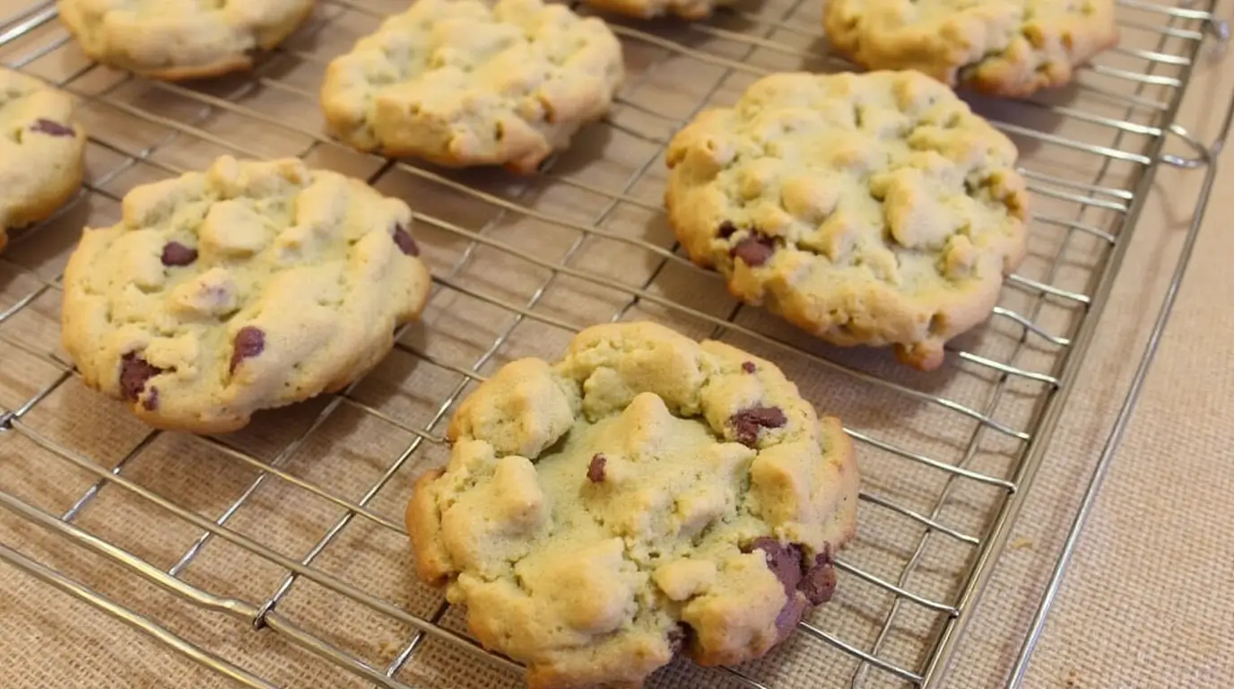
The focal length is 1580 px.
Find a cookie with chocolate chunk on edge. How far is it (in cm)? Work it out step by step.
Position in the image: (239, 292)
Opposite edges: (62, 336), (417, 247)
Size in the image = √((417 - 62)² + (336 - 247)²) = 366 px
Real size ≈ 7.5 cm
Distance from the camera = focal length · real size / size in the image = 1580 · 7.5 / 366 = 32.4 cm
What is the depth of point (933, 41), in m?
0.378
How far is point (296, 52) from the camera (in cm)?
42.0
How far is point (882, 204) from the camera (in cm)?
34.0
